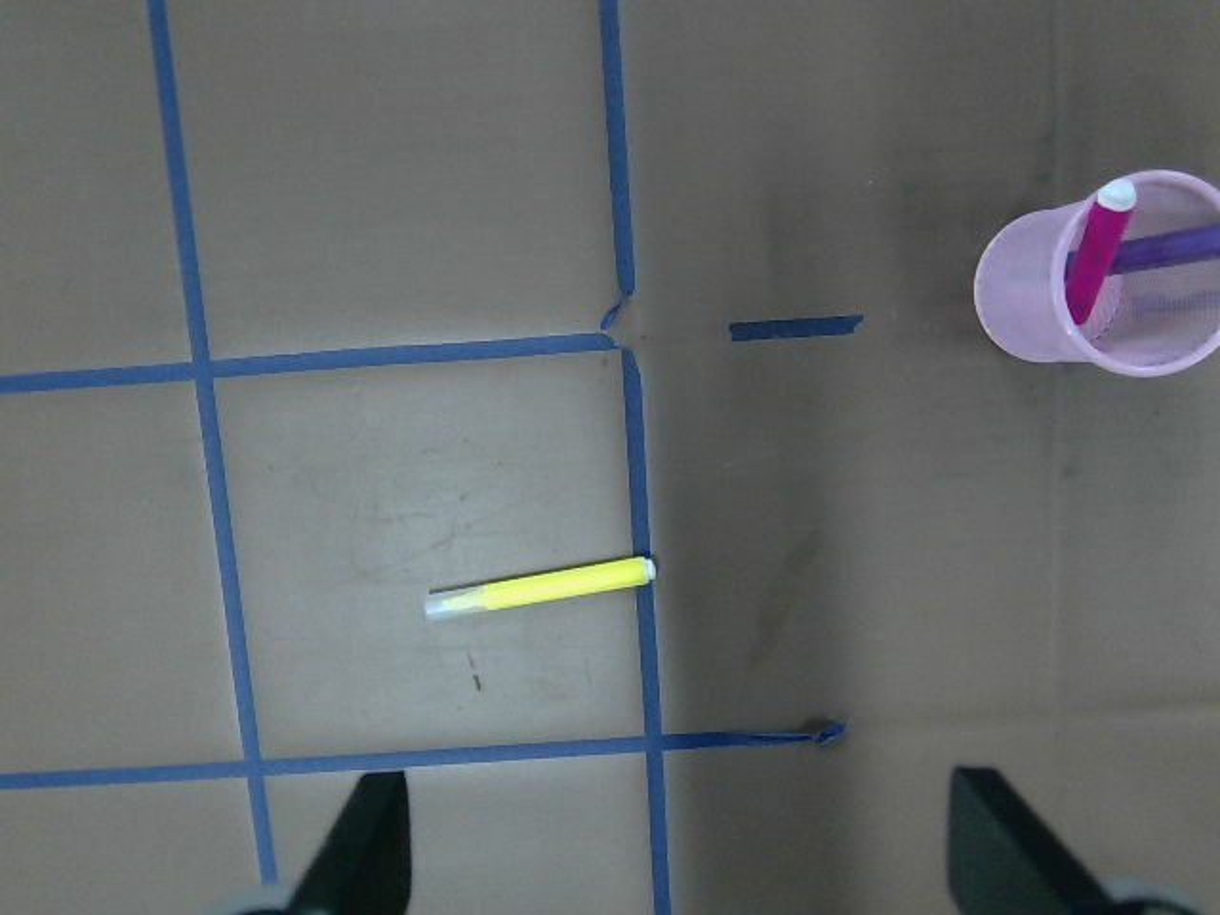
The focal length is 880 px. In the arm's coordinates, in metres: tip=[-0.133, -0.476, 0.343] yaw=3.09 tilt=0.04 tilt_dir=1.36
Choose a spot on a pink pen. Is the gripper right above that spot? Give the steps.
Pink pen: at (1112, 208)
Where the gripper would land: (640, 476)
Offset right in the picture ≈ 0.199 m
Offset up in the picture ≈ 0.130 m
Picture right, in the arm's axes = (cos(yaw), sin(yaw)) = (cos(3.09), sin(3.09)) = (-0.999, 0.052)
Picture up, in the arm's axes = (-sin(yaw), cos(yaw)) = (-0.052, -0.999)
Move = offset right * picture right + offset up * picture up = 0.199 * (-0.999, 0.052) + 0.130 * (-0.052, -0.999) = (-0.206, -0.120) m
New position = tip + move = (-0.133, -0.476) + (-0.206, -0.120) = (-0.339, -0.596) m
Distance to move = sqrt((-0.206)^2 + (-0.120)^2) = 0.238 m
Lined up (within 0.02 m)? 0.238 >= 0.02, so no
